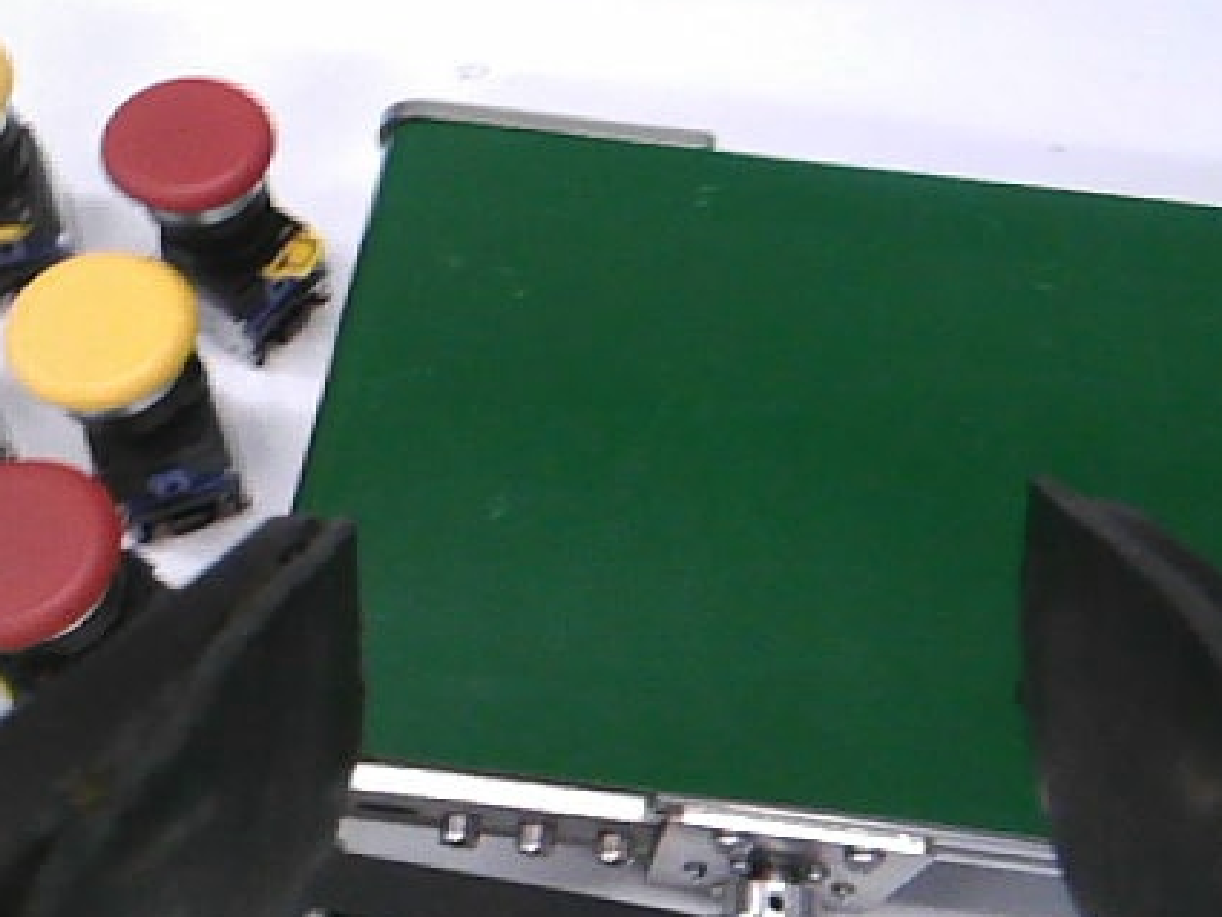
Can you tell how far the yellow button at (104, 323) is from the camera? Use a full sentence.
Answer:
In camera coordinates, the yellow button at (104, 323) has a depth of 30 centimetres.
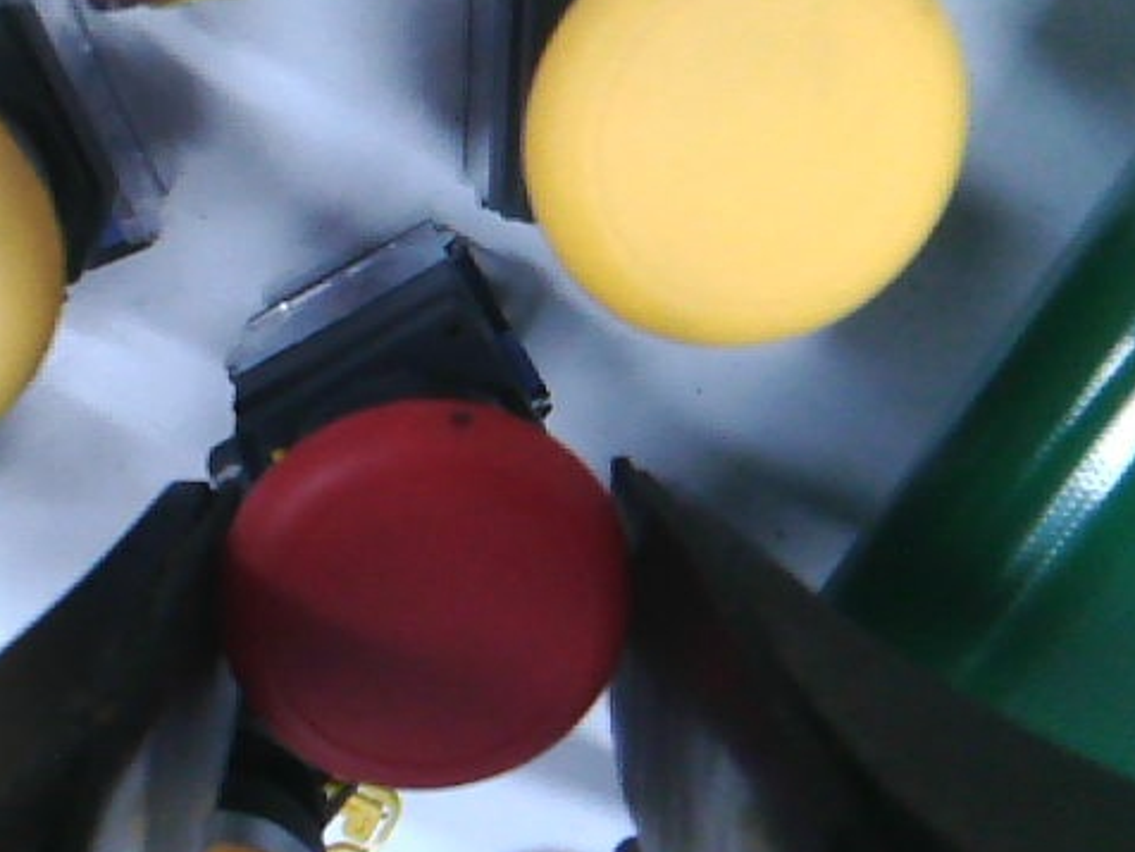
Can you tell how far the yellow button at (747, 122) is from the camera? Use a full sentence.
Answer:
In camera coordinates, the yellow button at (747, 122) has a depth of 10 centimetres.
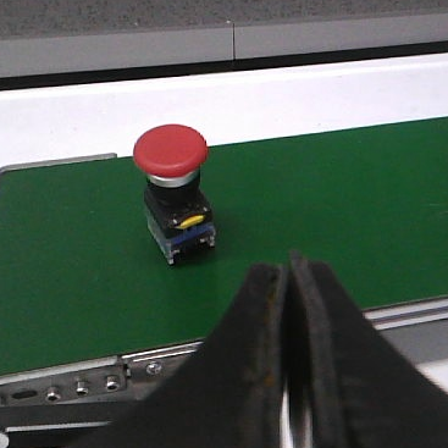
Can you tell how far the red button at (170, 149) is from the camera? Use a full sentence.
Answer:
In camera coordinates, the red button at (170, 149) has a depth of 30 centimetres.
